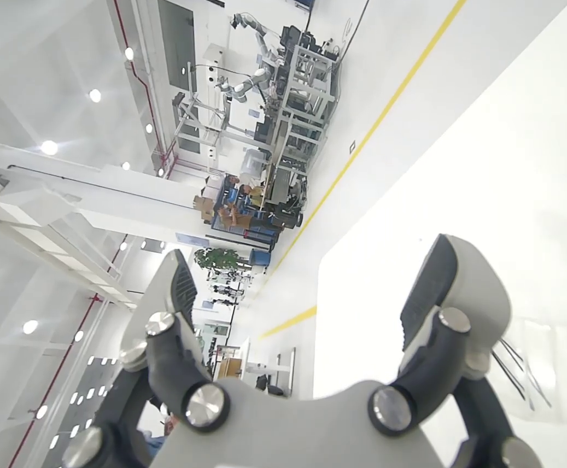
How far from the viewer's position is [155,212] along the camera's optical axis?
524.2 centimetres

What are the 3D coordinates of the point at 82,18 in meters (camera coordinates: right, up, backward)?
(-3.537, 3.814, -4.591)

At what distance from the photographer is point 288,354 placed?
3.178 meters

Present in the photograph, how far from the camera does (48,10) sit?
3.898 metres

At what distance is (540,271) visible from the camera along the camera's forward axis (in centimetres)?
24.9

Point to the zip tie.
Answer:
[522,372]

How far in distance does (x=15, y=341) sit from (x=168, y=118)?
5969mm

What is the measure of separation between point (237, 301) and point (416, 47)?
6.626m

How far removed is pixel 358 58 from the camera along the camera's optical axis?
3.362 m

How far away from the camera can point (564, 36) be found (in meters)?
0.280

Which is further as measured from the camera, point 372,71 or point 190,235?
point 190,235

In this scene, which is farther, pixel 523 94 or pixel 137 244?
pixel 137 244

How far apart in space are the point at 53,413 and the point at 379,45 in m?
9.416

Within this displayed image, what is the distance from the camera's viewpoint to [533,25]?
3.366 feet

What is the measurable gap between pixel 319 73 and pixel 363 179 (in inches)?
108.52

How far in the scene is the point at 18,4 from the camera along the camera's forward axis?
3.542 metres

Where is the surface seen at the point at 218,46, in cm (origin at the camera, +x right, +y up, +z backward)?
(-143.8, 424.0, -562.5)

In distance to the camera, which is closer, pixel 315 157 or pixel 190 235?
pixel 315 157
